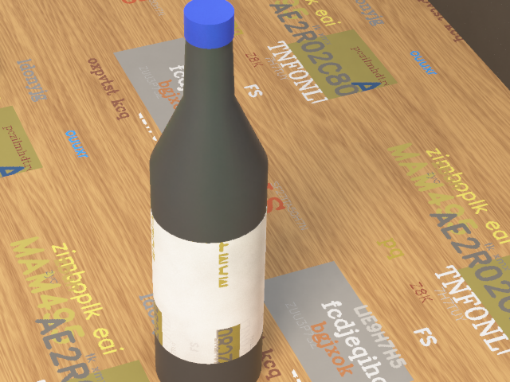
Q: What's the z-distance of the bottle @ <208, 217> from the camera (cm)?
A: 98.5
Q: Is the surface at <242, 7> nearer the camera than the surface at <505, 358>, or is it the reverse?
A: surface at <505, 358>
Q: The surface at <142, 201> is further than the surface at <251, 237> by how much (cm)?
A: 24.8
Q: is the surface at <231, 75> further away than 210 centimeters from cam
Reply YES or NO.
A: NO.
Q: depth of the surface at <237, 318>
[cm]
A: 104.9
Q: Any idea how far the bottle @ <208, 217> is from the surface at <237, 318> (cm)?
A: 9.6
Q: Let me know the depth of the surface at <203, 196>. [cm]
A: 97.5
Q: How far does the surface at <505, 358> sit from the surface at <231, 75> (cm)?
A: 32.8
